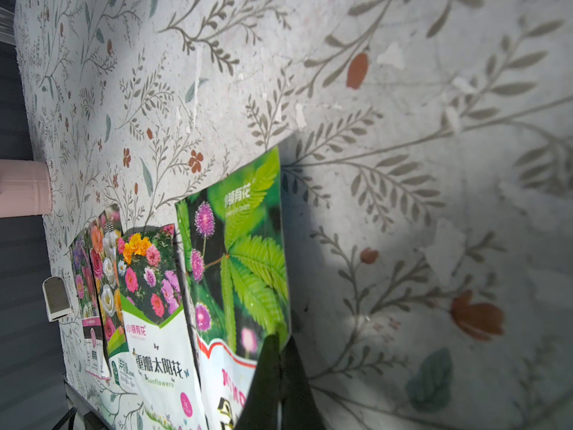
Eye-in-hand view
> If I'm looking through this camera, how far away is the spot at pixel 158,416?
203 mm
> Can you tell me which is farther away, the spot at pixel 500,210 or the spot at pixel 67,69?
the spot at pixel 67,69
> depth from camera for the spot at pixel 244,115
121 mm
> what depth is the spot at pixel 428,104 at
74 mm
